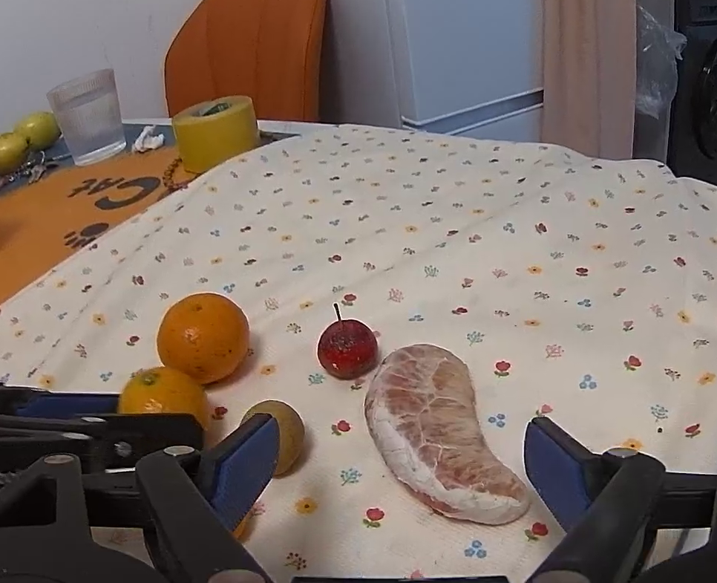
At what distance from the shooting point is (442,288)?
0.286 metres

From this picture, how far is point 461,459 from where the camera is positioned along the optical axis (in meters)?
0.181

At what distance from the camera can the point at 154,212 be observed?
15.74 inches

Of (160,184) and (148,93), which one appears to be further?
(148,93)

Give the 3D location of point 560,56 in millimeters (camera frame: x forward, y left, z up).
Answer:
(1005, -404, 484)

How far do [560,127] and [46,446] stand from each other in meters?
1.152

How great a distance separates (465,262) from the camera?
0.972ft

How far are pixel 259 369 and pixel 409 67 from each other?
0.780m

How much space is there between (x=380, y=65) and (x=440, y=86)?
116mm

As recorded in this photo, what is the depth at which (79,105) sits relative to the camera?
0.559 meters

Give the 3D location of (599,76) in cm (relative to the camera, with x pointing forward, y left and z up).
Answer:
(103.1, -50.3, 46.0)

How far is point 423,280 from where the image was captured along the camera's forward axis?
0.946 ft

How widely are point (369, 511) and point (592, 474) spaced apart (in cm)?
11.0

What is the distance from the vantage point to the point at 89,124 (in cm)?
57.3

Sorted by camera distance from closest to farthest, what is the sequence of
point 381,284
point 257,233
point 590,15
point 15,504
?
point 15,504, point 381,284, point 257,233, point 590,15

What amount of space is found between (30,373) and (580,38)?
1.102 meters

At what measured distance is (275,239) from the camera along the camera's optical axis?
0.357m

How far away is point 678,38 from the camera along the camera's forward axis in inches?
42.48

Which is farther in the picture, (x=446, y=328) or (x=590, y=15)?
(x=590, y=15)

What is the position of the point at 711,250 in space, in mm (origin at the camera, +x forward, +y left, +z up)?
(277, -206, 24)

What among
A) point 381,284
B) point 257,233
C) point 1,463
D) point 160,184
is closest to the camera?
point 1,463

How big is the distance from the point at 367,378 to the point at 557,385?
8.2cm

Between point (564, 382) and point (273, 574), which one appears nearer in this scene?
point (273, 574)
